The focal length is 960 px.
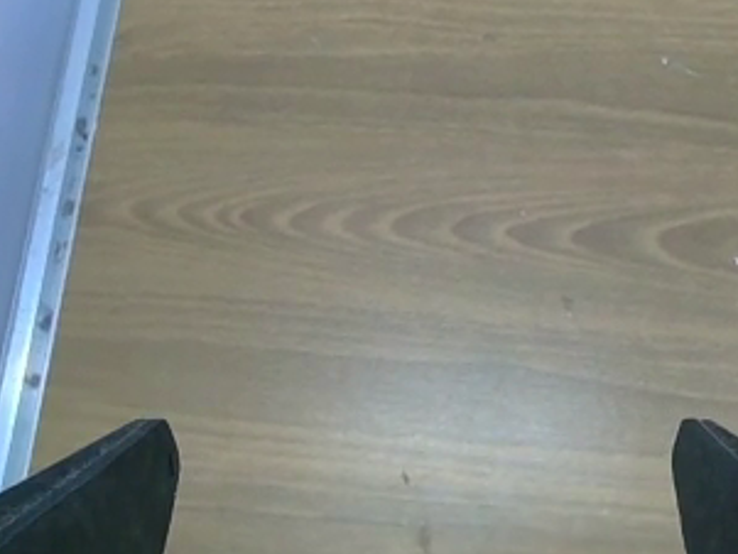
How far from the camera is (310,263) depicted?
42.0 cm

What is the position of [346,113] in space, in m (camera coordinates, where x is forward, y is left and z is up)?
(0.434, 0.009, 0.072)

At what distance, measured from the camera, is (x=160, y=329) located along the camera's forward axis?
1.395 feet

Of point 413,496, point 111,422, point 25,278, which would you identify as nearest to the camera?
point 413,496

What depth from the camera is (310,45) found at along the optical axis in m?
0.446

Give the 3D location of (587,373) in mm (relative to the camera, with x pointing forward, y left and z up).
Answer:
(386, -90, -40)

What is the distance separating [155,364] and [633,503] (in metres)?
0.209

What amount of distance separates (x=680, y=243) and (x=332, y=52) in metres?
0.177

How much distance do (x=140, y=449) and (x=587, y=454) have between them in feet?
0.890

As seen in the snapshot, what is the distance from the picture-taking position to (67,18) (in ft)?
1.583

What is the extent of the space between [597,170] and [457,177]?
6.0 cm

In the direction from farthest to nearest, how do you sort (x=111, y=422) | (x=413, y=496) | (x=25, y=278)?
1. (x=25, y=278)
2. (x=111, y=422)
3. (x=413, y=496)

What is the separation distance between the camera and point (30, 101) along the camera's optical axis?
18.53 inches

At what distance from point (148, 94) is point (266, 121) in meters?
0.058

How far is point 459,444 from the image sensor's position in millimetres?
389

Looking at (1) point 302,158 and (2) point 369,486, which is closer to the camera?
(2) point 369,486

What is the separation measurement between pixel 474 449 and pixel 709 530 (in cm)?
26.3

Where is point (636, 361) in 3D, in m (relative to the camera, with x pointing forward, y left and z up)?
(0.384, -0.109, -0.035)

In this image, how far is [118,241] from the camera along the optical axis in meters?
0.439

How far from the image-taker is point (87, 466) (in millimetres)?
125

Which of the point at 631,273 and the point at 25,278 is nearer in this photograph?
the point at 631,273

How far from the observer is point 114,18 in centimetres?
46.9

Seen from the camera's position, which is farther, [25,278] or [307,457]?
[25,278]
